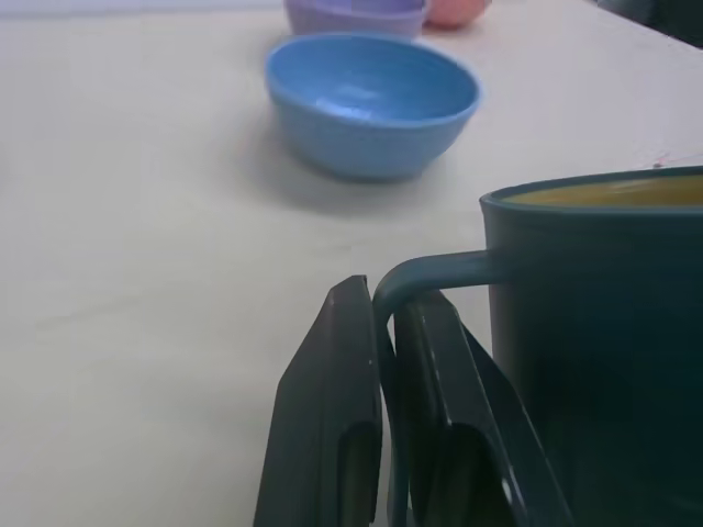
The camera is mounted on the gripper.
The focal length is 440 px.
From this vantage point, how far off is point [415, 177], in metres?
~0.297 metres.
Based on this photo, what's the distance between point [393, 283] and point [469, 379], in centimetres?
~2.6 centimetres.
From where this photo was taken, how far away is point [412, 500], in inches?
~2.7 inches.
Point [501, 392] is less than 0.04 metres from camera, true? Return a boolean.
False
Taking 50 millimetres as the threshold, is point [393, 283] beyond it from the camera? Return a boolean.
True
